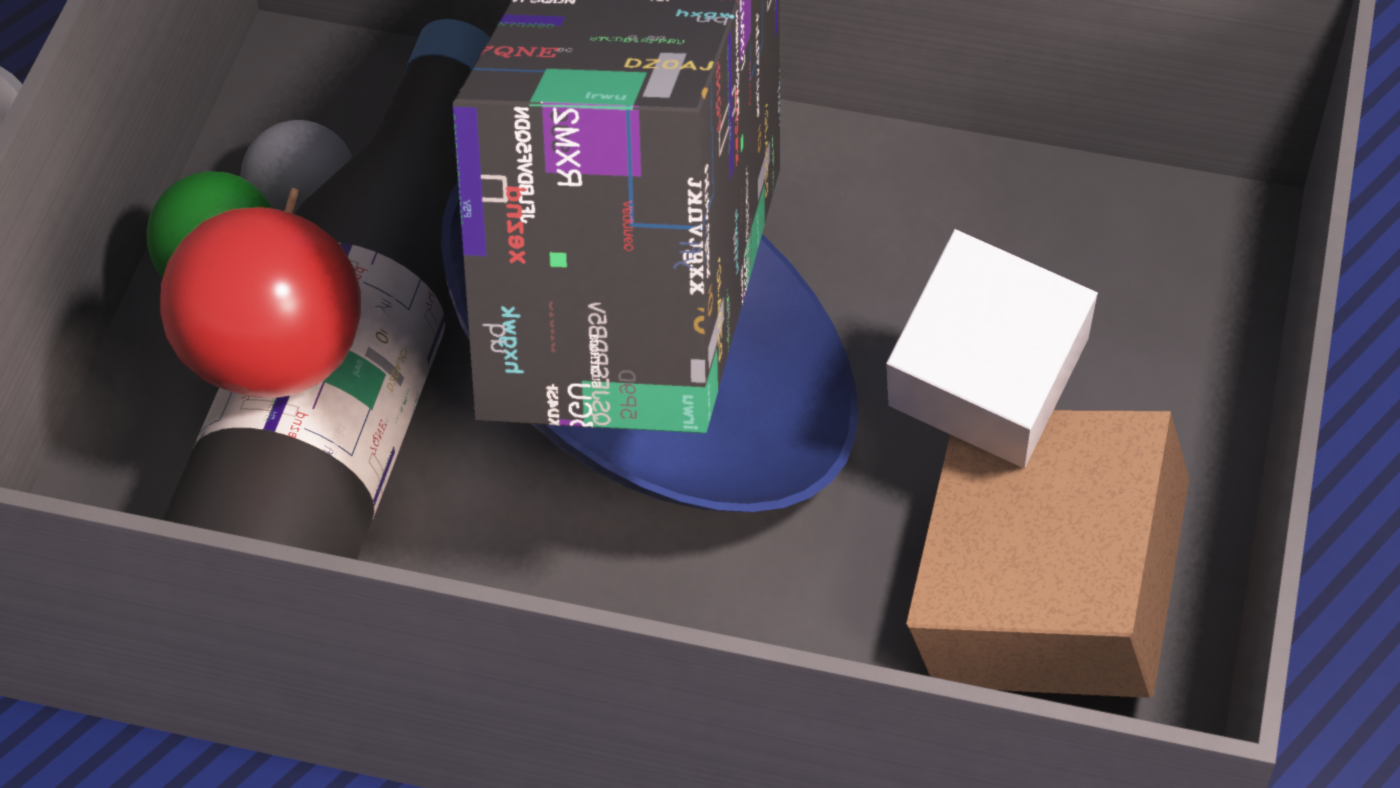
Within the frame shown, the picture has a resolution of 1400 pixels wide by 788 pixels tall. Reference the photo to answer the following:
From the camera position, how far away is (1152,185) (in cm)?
92.2

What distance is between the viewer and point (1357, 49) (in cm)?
80.0

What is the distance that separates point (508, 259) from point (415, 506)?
0.568 ft

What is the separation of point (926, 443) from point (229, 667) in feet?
0.80

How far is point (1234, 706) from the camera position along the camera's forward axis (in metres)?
0.78

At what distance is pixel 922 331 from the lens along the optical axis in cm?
77.0

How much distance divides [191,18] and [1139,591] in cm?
39.2

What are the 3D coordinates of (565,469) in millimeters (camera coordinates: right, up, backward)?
(-44, -25, -855)

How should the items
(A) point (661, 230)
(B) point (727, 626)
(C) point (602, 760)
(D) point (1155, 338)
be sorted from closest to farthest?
(A) point (661, 230) → (C) point (602, 760) → (B) point (727, 626) → (D) point (1155, 338)

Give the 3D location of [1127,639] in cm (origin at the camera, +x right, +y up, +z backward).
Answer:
(12.4, -7.1, -75.6)

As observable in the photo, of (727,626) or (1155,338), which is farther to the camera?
(1155,338)

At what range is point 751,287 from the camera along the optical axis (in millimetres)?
889

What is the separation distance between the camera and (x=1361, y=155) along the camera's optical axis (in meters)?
0.93

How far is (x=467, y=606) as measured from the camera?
694mm

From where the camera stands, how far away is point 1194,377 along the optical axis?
873 mm

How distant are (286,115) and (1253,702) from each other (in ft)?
1.41

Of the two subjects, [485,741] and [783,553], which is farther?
[783,553]

